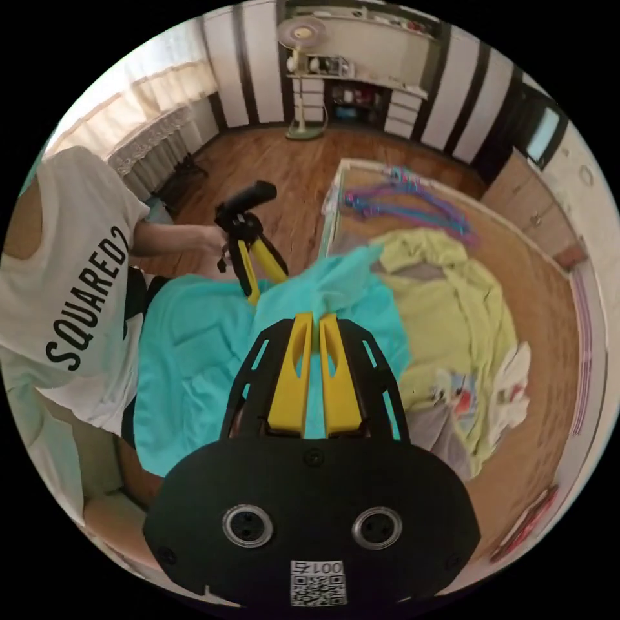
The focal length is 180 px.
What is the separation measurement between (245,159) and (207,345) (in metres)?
2.298

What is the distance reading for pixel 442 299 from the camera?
15.73 inches

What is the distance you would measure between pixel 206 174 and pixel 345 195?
2067 millimetres

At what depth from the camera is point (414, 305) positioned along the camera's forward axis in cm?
39.4

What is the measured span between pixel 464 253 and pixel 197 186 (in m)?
2.372

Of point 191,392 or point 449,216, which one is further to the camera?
point 449,216

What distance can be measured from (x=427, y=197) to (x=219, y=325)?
809 millimetres

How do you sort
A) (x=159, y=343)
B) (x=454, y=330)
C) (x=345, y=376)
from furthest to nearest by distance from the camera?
(x=454, y=330) → (x=159, y=343) → (x=345, y=376)

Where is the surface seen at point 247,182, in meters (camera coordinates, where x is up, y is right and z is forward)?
(1.287, -0.620, 1.416)

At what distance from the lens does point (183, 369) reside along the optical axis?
303 millimetres

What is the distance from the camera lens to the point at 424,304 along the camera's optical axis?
0.396 m

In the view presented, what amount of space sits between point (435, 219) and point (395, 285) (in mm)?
355

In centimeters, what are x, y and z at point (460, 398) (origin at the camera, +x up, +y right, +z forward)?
(-21.3, 38.4, 33.9)

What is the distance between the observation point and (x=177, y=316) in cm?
32.1

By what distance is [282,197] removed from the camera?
4.356ft

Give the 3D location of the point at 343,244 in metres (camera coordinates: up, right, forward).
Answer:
(0.188, 0.086, 0.456)

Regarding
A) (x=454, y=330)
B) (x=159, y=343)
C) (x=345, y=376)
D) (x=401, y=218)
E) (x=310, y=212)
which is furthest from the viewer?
(x=310, y=212)

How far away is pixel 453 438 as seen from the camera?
27.3 centimetres

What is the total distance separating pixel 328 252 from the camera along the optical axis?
45.3cm

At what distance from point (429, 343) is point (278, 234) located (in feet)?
3.946

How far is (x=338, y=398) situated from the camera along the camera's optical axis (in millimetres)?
67

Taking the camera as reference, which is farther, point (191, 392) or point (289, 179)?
point (289, 179)

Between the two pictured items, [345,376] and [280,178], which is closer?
[345,376]
